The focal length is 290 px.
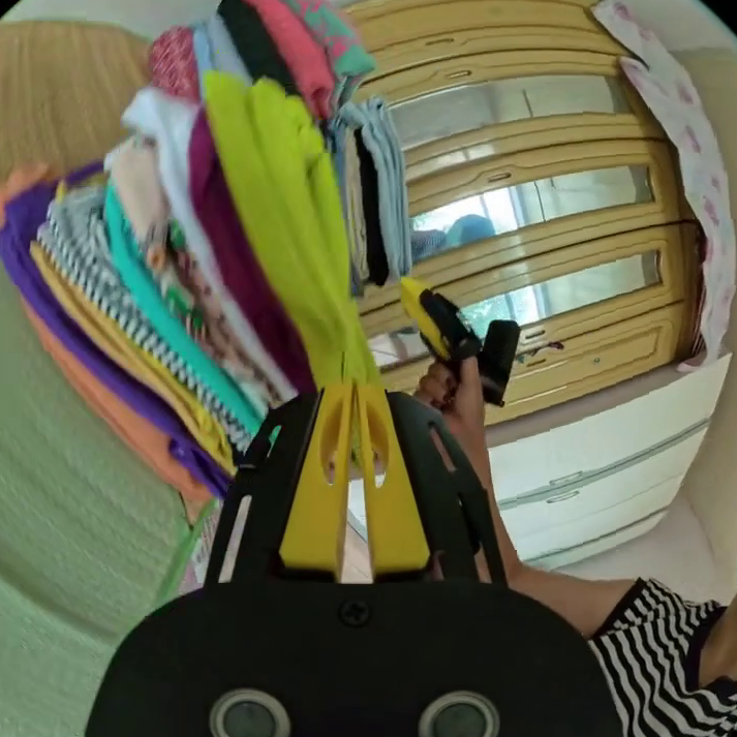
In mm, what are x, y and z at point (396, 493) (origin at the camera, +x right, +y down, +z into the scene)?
(8, 34, 76)

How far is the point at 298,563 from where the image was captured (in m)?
0.06

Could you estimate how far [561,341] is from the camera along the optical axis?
44.42 inches

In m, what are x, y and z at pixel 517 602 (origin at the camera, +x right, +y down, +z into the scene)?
(0.032, 0.047, 0.043)

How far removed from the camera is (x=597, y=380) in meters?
1.22

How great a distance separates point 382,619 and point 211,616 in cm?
3.4

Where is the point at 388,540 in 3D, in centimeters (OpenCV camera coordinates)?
(0.5, 4.2, 6.4)

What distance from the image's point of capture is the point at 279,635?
38mm

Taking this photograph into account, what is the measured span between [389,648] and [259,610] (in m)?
0.03

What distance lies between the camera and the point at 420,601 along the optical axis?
45mm

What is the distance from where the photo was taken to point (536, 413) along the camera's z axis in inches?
54.90

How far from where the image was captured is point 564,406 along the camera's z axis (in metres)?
1.33

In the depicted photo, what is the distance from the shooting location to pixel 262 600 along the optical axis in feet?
0.14

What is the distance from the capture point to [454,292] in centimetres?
106.0
